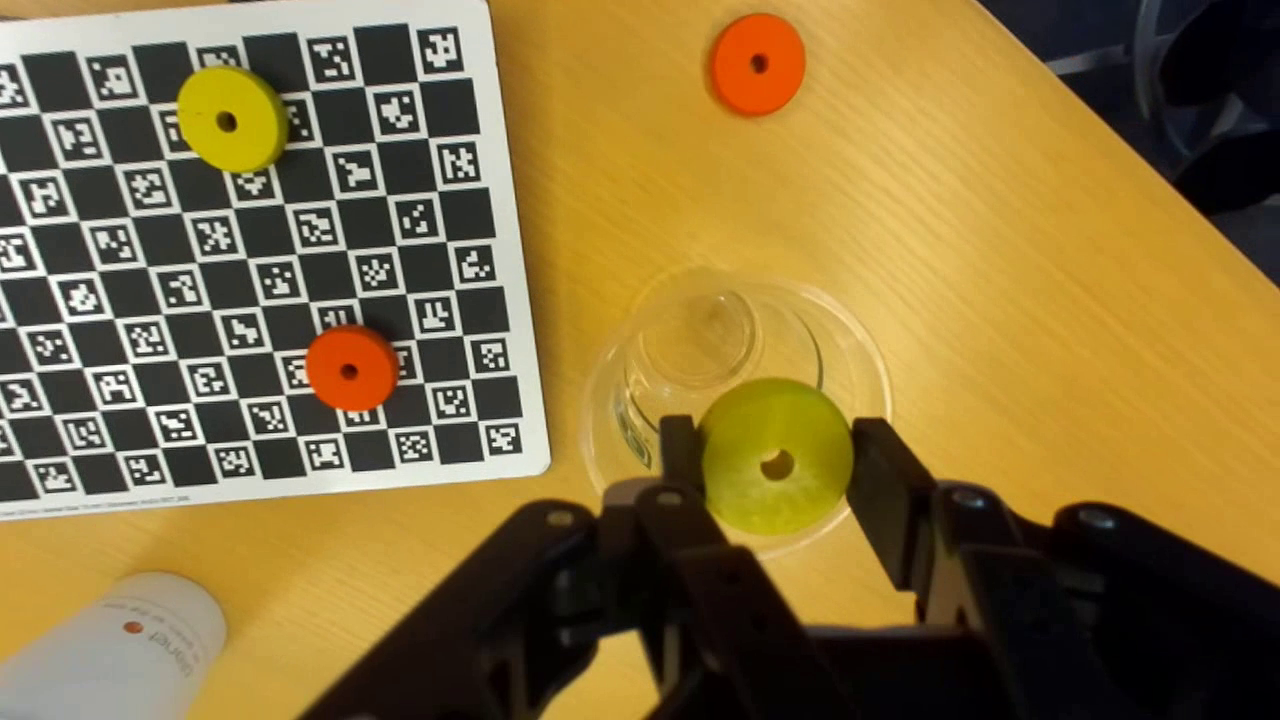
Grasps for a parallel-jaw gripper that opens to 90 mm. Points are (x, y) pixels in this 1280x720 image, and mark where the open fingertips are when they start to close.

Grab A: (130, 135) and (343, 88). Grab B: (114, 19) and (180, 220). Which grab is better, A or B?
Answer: A

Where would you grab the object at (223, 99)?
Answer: [[215, 34], [262, 196]]

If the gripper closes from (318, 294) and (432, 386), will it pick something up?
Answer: No

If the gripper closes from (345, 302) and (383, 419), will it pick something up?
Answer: Yes

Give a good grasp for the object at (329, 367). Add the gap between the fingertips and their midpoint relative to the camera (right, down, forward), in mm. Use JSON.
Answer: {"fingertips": [[297, 318], [412, 407]], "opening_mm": 58, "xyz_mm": [-121, 0, 309]}

